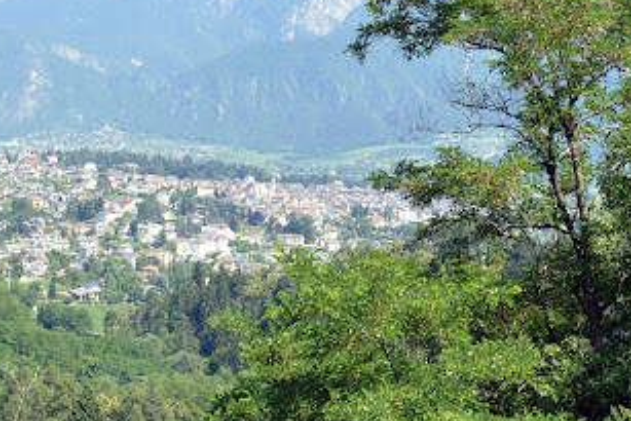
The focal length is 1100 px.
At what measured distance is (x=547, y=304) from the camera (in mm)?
16624

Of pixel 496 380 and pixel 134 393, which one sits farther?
pixel 134 393

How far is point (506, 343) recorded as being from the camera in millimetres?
13708

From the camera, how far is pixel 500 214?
1591 centimetres

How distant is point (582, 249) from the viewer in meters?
15.3

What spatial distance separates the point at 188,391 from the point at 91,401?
32.7 ft

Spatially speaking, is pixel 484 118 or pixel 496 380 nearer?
pixel 496 380

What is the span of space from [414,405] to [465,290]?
198 cm

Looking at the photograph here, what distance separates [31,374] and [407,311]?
51.7 meters

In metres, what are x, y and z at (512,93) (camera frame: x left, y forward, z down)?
(-2.64, 15.36, -1.57)

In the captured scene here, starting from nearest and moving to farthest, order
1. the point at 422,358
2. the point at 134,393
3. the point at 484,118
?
the point at 422,358
the point at 484,118
the point at 134,393

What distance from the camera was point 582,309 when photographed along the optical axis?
16402 millimetres

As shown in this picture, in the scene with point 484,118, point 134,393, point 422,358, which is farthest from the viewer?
point 134,393

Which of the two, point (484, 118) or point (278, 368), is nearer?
point (278, 368)

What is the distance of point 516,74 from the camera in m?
14.7

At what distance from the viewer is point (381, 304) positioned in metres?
13.7

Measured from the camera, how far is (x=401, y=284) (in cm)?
1416

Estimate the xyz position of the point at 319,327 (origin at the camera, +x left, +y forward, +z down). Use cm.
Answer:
(-5, 1399, 149)

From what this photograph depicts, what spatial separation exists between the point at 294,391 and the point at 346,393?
4.41 ft

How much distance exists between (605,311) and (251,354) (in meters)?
5.00

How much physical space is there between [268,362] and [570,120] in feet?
17.1

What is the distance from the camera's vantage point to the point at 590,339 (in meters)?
15.7

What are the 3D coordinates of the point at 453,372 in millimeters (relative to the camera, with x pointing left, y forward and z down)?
(-1647, 13419, 1960)
